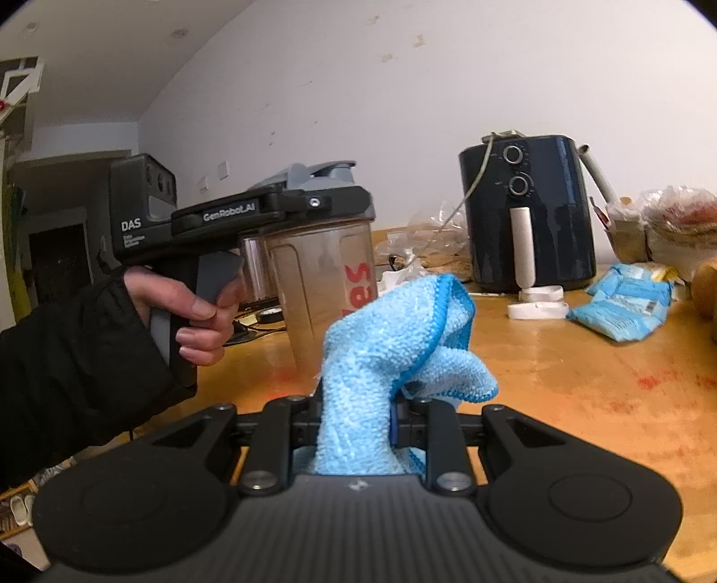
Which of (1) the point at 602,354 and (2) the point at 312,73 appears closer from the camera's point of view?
(1) the point at 602,354

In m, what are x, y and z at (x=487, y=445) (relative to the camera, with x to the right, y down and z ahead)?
(0.036, 0.039, 0.080)

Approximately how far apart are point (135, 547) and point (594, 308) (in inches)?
17.79

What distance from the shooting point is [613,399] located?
19.3 cm

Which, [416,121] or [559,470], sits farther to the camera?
[416,121]

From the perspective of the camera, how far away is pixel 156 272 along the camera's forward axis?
0.22 metres

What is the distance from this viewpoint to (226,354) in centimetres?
49.1

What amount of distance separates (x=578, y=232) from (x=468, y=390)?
55.4cm

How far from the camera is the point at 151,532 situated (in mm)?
35

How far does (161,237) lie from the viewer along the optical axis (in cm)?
19.3

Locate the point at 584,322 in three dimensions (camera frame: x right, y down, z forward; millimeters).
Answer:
(283, 23, 342)

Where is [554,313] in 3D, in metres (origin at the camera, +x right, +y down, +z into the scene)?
(0.274, 0.014, 0.402)

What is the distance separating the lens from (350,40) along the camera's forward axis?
103.8 centimetres

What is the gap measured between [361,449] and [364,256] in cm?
17.7

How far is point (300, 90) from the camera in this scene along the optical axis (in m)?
1.23

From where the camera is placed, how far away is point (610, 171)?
706mm

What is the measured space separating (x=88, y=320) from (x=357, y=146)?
3.775 feet

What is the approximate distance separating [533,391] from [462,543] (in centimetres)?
24.4

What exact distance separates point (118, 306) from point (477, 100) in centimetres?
109.5

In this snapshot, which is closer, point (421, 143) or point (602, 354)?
point (602, 354)

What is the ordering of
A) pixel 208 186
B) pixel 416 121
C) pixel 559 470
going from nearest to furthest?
1. pixel 559 470
2. pixel 416 121
3. pixel 208 186

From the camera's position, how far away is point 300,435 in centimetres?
8.9

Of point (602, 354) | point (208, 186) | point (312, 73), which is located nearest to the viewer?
point (602, 354)
